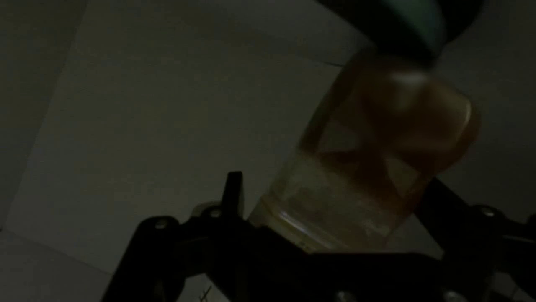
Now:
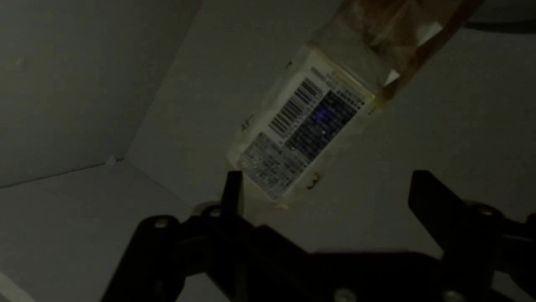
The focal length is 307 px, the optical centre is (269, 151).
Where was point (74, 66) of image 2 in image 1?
out of view
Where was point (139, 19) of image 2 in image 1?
out of view
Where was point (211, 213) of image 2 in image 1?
on the gripper
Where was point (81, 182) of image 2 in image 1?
out of view
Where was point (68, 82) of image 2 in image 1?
out of view
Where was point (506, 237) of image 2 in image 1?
on the gripper
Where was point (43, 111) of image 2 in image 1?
out of view
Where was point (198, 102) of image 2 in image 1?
[84, 154]
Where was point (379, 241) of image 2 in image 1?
hidden
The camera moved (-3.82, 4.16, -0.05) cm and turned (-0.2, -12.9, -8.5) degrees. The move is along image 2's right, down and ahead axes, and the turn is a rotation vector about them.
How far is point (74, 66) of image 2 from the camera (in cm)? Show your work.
In image 1: out of view, so can't triangulate
Depth ≈ 28.5 cm
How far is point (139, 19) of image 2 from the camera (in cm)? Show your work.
In image 1: out of view, so can't triangulate
Depth ≈ 32.1 cm
